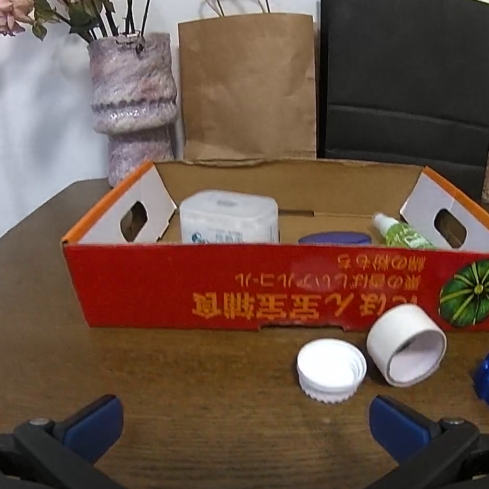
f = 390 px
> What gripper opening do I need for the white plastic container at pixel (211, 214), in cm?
6.5
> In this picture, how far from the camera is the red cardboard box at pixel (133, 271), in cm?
24.9
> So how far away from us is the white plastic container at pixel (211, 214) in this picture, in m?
0.247
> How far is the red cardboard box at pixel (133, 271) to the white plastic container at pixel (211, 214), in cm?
6.3
